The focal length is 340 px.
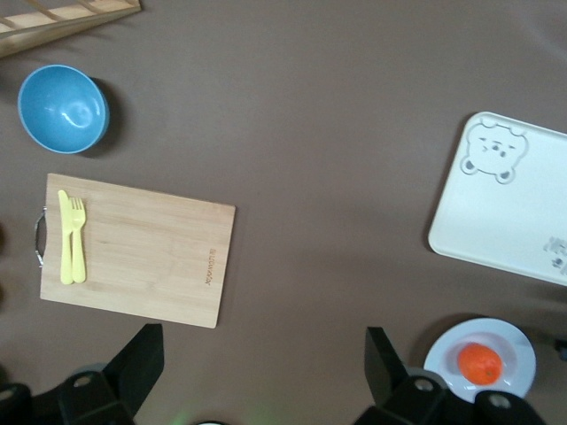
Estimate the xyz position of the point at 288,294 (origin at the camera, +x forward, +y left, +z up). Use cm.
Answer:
(65.5, -0.4, -14.9)

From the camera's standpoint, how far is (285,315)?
2.174 ft

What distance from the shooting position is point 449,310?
67.3cm

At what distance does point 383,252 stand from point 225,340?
34.8cm

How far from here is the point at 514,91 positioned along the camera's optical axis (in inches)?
23.60

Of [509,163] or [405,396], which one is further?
[509,163]

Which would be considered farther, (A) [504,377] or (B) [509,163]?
(A) [504,377]

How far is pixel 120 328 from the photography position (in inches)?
25.89

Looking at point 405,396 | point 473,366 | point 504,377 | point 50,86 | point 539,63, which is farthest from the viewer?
point 504,377

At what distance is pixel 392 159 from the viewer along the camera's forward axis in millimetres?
615

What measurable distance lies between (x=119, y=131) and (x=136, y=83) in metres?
0.087

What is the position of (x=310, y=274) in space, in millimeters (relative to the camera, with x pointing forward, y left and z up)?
(649, -46, -111)

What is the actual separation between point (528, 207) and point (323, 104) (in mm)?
428

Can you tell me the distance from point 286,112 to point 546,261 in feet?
1.875

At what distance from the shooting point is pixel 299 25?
0.570 metres

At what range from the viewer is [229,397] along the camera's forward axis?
691 millimetres

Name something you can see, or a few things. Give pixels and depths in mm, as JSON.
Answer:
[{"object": "plate", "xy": [518, 350], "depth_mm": 678}]

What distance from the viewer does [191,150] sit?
23.72 inches
